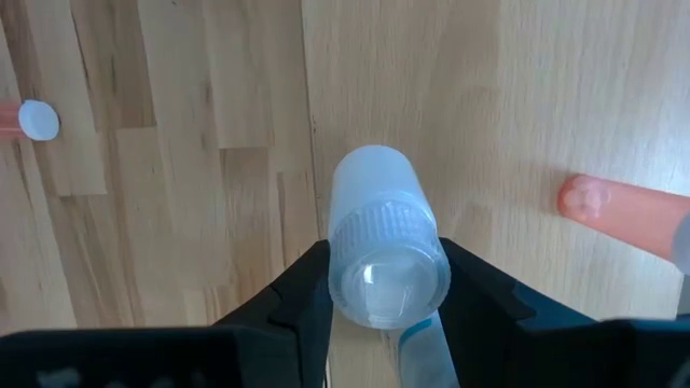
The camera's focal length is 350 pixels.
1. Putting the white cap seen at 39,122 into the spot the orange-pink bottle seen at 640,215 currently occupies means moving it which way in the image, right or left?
right
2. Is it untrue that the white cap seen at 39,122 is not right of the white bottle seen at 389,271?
no
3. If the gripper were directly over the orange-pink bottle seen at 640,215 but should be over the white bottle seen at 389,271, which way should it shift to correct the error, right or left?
left
